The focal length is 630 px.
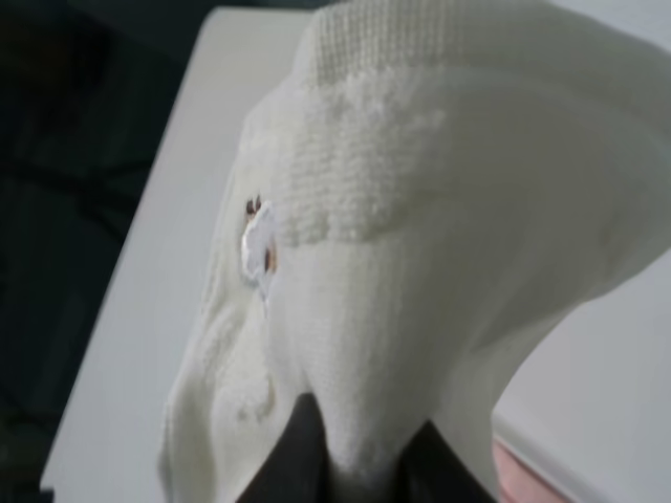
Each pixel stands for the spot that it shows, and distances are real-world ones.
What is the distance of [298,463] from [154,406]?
20.79 inches

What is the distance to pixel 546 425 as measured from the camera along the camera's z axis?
29.6cm

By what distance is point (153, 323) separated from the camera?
61.0 centimetres

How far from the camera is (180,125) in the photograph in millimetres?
631

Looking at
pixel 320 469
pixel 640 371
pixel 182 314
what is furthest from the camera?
pixel 182 314

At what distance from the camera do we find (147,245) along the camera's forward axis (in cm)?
64.6

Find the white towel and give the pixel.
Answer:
(419,241)

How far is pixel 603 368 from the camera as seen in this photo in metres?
0.282

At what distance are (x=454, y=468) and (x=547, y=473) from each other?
0.229m

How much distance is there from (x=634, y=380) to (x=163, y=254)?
45.8 cm

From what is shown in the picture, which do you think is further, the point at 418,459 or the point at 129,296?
the point at 129,296

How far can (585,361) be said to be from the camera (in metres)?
0.288

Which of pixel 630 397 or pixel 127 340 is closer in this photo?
pixel 630 397

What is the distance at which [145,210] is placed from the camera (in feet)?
2.177

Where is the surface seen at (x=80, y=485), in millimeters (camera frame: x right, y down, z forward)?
(-269, 242, 675)

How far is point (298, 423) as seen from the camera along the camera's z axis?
0.103 meters

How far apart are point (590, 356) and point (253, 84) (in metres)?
0.368

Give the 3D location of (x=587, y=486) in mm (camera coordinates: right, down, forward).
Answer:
(110, 100, 278)
